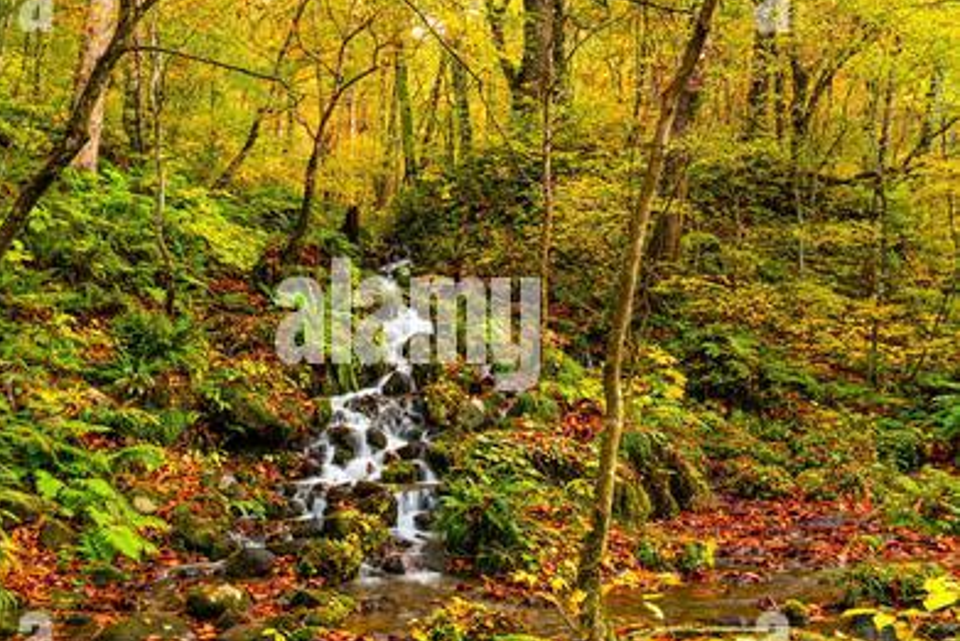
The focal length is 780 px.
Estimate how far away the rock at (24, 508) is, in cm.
674.2
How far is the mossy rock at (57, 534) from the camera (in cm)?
672.3
